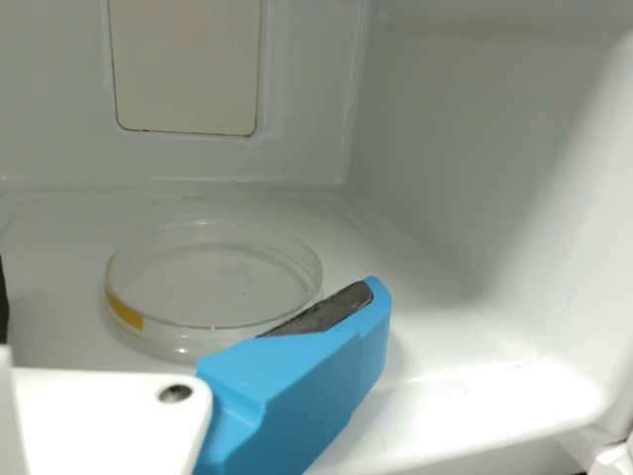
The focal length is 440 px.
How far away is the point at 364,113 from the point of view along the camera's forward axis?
35.4cm

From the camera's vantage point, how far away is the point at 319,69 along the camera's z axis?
0.345 m

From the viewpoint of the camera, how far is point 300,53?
1.107ft

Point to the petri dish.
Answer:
(213,282)
